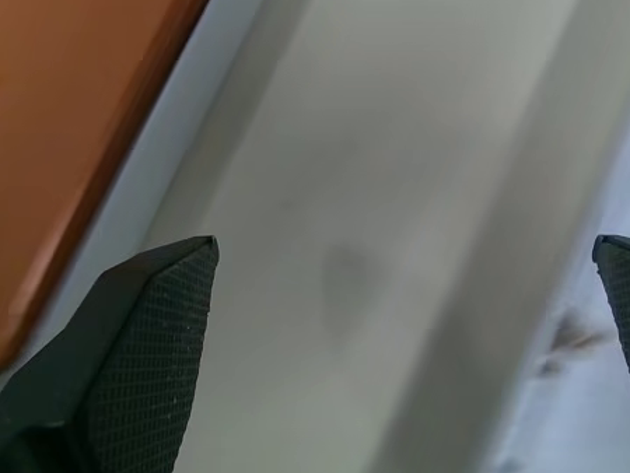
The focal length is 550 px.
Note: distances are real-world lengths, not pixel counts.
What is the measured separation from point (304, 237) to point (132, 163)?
44 mm

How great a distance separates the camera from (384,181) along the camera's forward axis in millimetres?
142

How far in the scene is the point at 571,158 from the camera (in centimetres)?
13.4

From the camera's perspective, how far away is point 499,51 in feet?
0.467

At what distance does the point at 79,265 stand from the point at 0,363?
0.028 meters

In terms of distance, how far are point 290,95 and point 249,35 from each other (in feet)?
0.069

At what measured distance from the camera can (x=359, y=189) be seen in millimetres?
142

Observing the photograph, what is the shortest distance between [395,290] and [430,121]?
0.045 meters

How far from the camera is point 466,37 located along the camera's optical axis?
0.472 ft

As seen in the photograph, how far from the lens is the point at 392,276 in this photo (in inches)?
5.44

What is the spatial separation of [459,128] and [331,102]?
3.5cm

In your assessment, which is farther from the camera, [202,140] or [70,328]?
[202,140]

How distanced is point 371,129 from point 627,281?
0.248 ft

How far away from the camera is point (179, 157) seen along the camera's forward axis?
0.146 m

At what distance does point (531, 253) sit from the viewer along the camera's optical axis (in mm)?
133

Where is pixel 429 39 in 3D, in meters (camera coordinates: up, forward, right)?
(0.053, 0.145, 0.031)

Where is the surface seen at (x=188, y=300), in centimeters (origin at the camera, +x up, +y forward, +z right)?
(-1.0, 8.9, -2.0)

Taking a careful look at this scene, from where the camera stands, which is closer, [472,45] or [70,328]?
[70,328]

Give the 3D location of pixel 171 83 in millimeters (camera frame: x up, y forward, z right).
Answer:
(37, 133, -34)

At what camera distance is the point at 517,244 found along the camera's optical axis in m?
0.134
